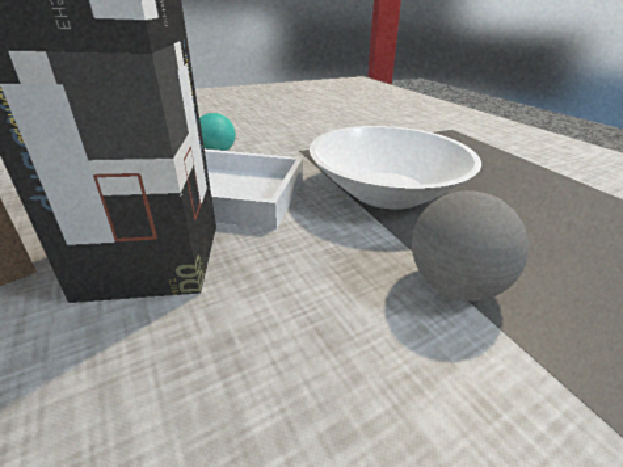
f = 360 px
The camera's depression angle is 34°.
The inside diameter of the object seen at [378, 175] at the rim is 0.12 m.
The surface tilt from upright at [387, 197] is 45°.
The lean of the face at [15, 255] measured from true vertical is 0°.
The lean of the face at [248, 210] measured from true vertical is 0°.
